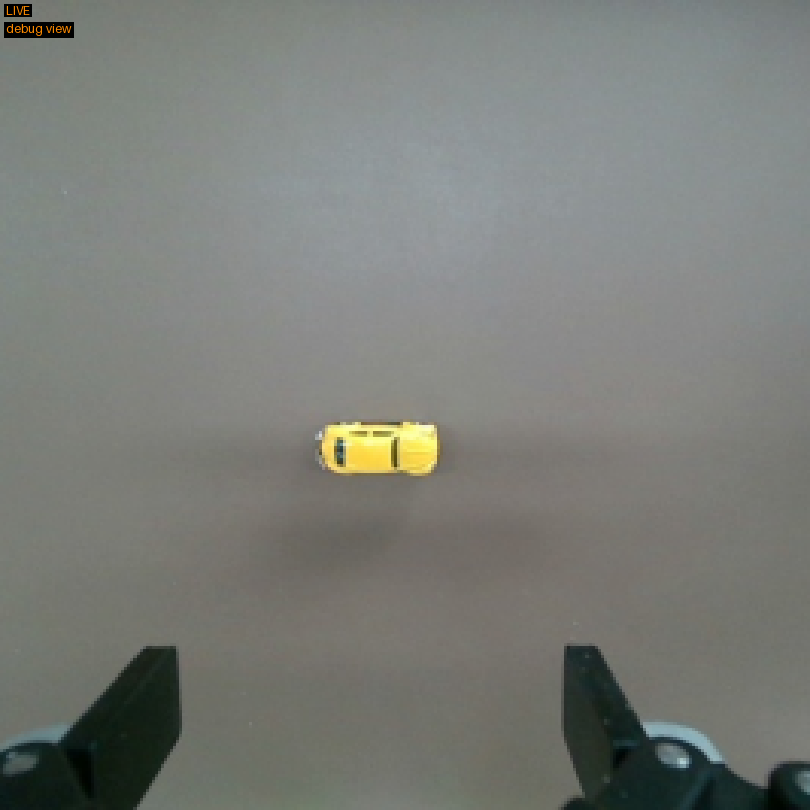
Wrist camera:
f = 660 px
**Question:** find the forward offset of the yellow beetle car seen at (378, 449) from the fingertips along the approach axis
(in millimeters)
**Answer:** 412 millimetres

